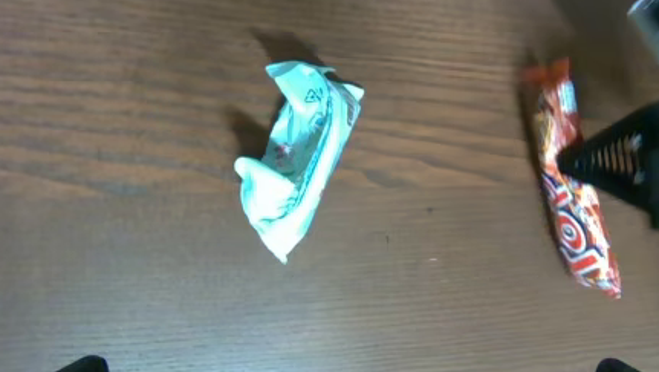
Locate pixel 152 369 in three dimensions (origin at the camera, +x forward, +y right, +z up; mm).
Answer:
(306, -110, -114)

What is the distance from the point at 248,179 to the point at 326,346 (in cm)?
13.0

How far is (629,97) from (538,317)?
199 mm

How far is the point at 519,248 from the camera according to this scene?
0.373 m

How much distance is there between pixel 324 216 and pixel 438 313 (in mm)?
109

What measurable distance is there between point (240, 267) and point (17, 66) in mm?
177

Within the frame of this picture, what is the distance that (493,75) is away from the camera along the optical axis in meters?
0.376

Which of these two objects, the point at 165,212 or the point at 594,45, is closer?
the point at 165,212

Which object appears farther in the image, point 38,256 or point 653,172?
point 38,256

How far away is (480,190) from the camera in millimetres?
368

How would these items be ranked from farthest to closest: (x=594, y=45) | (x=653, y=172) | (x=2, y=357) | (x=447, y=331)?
(x=594, y=45)
(x=447, y=331)
(x=2, y=357)
(x=653, y=172)

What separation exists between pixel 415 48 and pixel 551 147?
12.3 centimetres

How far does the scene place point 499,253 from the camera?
36.8 cm

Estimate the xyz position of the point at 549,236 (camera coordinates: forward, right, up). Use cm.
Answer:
(38.0, 17.2, -3.9)

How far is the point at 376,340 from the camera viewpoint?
341 mm

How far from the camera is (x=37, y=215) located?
297mm

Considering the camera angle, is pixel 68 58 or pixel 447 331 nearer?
pixel 68 58

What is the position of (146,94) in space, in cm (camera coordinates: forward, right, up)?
(31.6, -11.4, 5.7)

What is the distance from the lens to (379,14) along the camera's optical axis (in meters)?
0.357

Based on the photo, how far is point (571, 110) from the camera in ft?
1.161

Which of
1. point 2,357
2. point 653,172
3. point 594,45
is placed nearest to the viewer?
point 653,172

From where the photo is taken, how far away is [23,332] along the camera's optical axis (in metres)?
0.291

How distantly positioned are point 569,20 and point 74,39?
360mm
